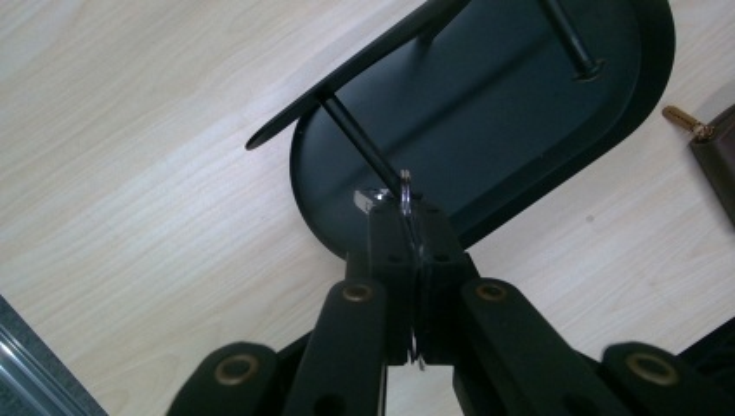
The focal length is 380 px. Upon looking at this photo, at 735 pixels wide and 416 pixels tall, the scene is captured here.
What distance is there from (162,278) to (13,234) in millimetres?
109

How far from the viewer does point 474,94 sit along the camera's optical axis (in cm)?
28.5

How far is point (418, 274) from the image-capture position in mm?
84

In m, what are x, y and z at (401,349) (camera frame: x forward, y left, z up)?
(0.083, -0.007, -0.031)

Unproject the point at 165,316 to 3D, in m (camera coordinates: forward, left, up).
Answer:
(0.288, 0.156, -0.083)

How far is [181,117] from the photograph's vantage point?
27.2 centimetres

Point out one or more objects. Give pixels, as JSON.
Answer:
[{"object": "peg", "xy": [359, 143]}, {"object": "key ring", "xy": [408, 193]}]

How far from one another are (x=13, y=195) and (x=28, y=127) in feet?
0.17

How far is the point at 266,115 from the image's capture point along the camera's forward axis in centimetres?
27.6

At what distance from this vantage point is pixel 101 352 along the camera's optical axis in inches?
11.36

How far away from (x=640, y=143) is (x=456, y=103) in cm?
15.6

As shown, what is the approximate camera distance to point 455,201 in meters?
0.29

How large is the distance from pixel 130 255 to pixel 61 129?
102 mm

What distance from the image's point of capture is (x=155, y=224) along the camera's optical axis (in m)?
0.28

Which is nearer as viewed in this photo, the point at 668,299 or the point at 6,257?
the point at 6,257

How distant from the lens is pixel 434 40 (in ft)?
0.91

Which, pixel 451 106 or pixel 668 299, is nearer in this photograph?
pixel 451 106
